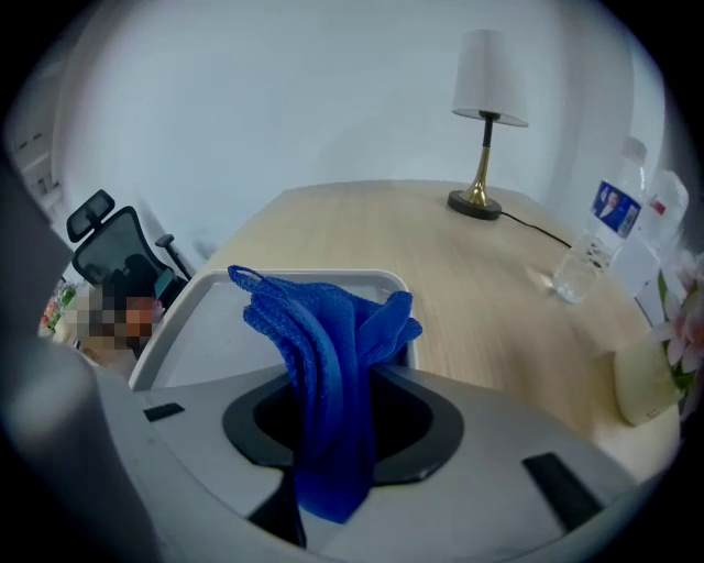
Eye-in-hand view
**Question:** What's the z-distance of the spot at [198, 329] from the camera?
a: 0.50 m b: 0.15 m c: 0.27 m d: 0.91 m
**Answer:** b: 0.15 m

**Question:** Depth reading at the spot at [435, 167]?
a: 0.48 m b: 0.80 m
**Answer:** a: 0.48 m

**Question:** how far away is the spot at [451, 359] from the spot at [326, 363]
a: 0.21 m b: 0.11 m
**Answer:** b: 0.11 m

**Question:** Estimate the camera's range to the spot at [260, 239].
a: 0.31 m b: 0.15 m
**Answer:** a: 0.31 m

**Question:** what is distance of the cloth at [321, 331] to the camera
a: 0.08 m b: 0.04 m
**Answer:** a: 0.08 m

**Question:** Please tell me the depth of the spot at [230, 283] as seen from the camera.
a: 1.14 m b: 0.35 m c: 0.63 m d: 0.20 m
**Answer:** d: 0.20 m

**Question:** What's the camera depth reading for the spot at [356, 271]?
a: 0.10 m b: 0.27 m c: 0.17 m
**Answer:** c: 0.17 m

